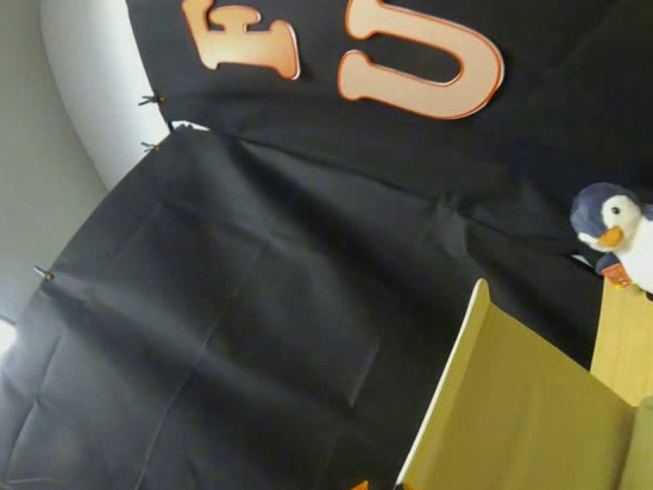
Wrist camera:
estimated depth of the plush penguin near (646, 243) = 37.8 cm
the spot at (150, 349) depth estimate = 80.8 cm
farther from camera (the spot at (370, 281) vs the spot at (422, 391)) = the spot at (370, 281)
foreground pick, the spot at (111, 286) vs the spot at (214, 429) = the spot at (214, 429)
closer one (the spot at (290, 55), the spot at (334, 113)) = the spot at (290, 55)
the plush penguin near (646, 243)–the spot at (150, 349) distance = 96.2 cm
